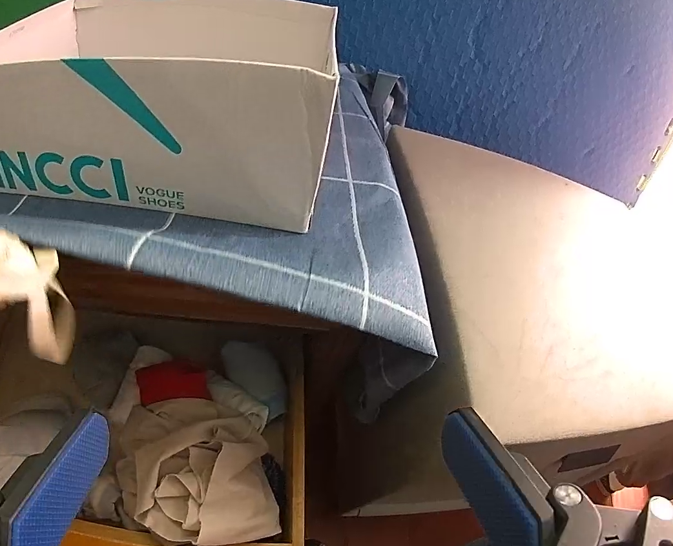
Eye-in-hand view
| depth at the spot at pixel x=393, y=303 (centimeters) | 24.5 |
| depth at the spot at pixel x=208, y=384 (centimeters) | 35.2 |
| depth at the spot at pixel x=210, y=71 (centimeters) | 17.5 |
| depth at the spot at pixel x=407, y=171 (centimeters) | 42.2 |
| depth at the spot at pixel x=375, y=382 (centimeters) | 31.0 |
| depth at the spot at pixel x=396, y=431 (centimeters) | 34.5 |
